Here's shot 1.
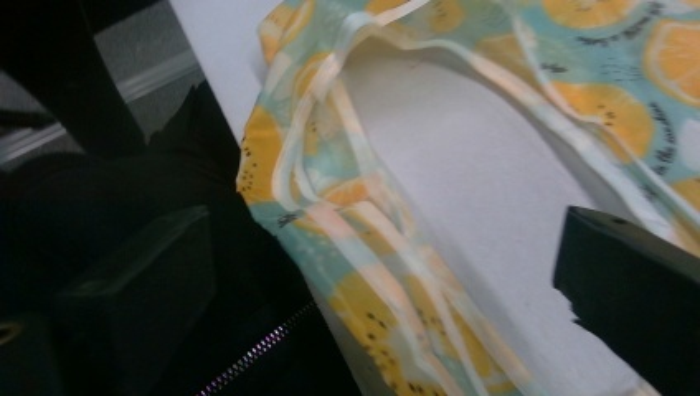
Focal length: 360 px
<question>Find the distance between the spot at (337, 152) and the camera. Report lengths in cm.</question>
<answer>~15.9 centimetres</answer>
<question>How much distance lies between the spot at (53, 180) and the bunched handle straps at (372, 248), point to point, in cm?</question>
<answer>~17.2 centimetres</answer>
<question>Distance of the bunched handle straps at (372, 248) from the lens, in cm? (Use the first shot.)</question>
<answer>~10.5 centimetres</answer>
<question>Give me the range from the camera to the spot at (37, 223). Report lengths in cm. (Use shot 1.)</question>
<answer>~16.6 centimetres</answer>
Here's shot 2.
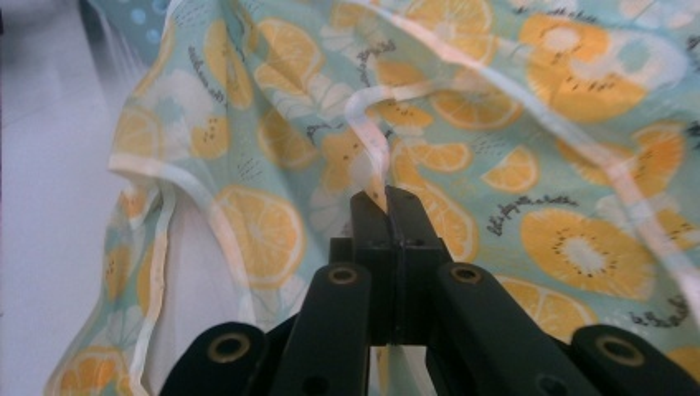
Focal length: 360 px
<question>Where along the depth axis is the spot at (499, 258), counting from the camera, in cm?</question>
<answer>~16.0 centimetres</answer>
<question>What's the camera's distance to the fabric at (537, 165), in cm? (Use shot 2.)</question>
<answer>~17.7 centimetres</answer>
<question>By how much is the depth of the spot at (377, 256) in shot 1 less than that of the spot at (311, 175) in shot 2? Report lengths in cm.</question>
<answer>8.7 centimetres</answer>
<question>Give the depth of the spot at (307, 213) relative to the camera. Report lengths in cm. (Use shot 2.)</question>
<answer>~18.3 centimetres</answer>
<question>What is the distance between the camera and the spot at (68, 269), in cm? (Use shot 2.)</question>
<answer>~19.2 centimetres</answer>
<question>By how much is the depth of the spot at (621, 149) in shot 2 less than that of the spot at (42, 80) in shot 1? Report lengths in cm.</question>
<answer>17.7 centimetres</answer>
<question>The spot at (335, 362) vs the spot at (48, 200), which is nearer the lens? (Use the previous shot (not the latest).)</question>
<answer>the spot at (335, 362)</answer>
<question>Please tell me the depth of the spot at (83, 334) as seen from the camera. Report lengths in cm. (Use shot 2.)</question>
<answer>~17.0 centimetres</answer>
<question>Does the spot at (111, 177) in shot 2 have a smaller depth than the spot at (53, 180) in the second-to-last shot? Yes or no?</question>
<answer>no</answer>
